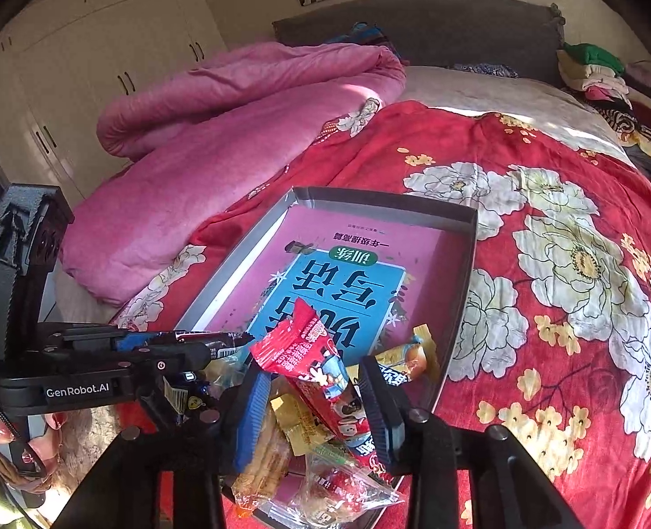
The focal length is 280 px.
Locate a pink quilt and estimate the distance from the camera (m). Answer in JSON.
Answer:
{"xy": [212, 128], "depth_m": 0.513}

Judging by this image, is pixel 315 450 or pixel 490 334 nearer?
pixel 315 450

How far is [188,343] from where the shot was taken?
154 mm

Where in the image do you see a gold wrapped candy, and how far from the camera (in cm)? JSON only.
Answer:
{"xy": [299, 420], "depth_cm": 12.4}

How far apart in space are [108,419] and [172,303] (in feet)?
0.570

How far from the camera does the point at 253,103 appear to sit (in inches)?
23.56

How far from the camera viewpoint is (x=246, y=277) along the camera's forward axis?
0.951ft

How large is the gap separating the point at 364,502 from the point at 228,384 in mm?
135

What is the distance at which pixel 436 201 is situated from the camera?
0.258 m

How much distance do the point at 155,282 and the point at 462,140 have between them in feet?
1.868

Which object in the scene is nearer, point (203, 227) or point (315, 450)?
point (315, 450)

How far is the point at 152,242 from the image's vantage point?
33.4 centimetres

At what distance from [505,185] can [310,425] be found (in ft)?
1.171

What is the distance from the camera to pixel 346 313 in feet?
0.746

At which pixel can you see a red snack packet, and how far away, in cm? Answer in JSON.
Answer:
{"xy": [315, 364], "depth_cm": 11.1}

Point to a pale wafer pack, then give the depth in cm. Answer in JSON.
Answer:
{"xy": [259, 464], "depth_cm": 11.2}

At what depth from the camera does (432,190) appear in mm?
319

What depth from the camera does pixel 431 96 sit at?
2.346ft

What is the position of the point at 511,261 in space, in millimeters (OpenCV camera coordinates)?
(179, -8, 220)

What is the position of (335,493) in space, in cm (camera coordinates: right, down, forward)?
(0.6, 10.5, 9.4)

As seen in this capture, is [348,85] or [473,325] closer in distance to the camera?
[473,325]
